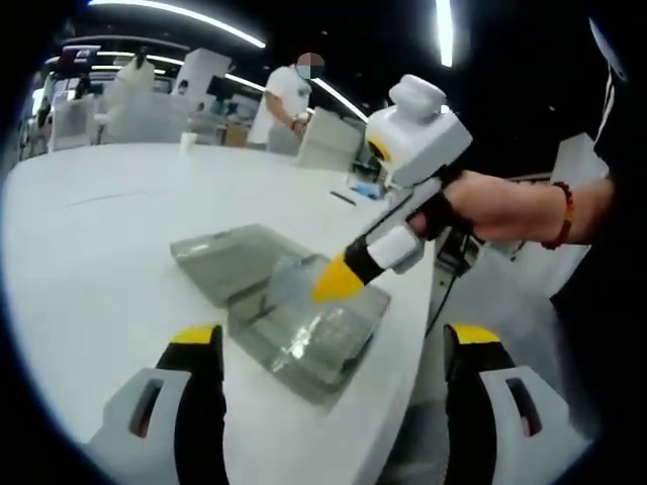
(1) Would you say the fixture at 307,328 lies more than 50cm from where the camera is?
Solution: no
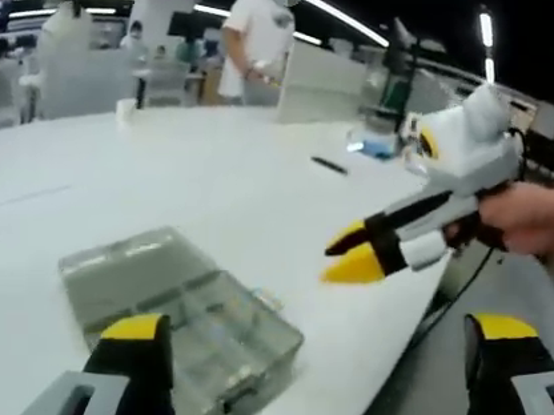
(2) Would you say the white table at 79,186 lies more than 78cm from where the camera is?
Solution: no
